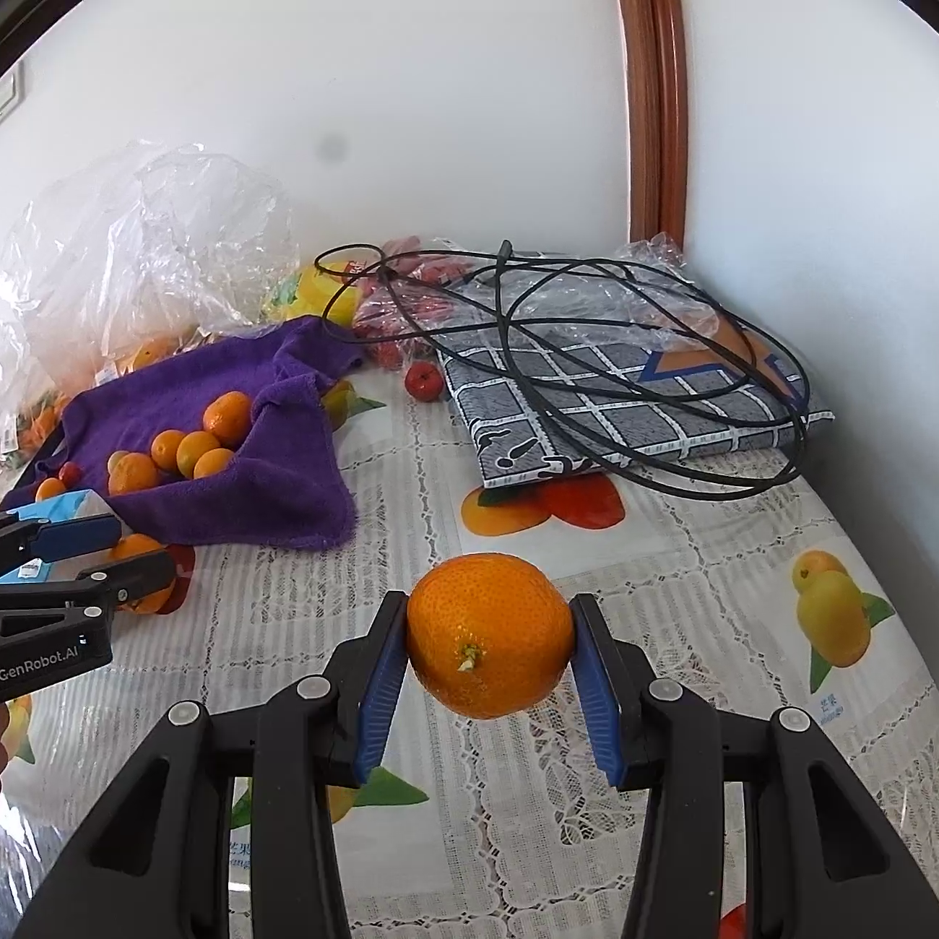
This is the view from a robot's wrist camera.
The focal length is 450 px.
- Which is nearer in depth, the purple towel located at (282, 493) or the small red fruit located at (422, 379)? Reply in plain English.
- The purple towel, by the look of it.
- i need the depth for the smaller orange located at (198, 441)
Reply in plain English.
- Its depth is about 24.9 cm.
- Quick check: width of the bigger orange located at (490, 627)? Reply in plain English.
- I'd estimate 4.0 cm.
